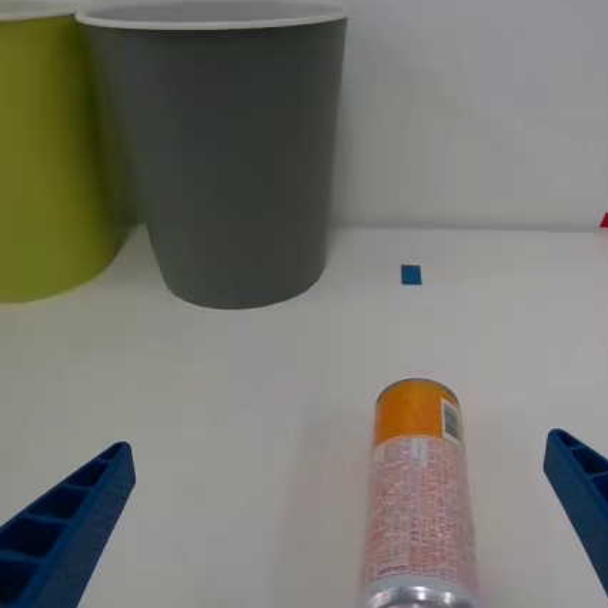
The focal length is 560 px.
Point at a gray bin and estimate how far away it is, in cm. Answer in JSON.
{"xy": [227, 139], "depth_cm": 39.4}
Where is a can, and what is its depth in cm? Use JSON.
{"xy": [420, 570], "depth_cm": 23.5}
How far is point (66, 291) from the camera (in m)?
0.511
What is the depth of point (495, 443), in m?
0.360
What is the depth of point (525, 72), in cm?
54.1
